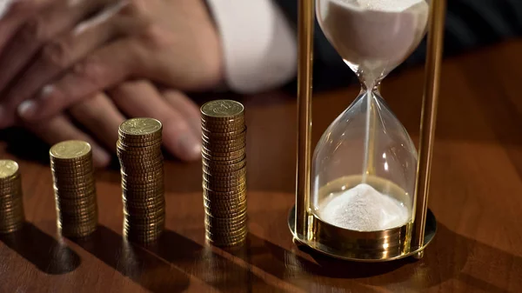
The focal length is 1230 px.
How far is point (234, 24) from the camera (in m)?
0.792
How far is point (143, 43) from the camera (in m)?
0.752
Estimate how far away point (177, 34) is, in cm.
76.8
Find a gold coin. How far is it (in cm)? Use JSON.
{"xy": [222, 109], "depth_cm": 61.0}
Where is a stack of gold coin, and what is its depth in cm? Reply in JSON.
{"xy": [224, 171], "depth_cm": 61.2}
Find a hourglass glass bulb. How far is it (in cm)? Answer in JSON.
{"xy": [364, 169], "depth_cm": 64.3}
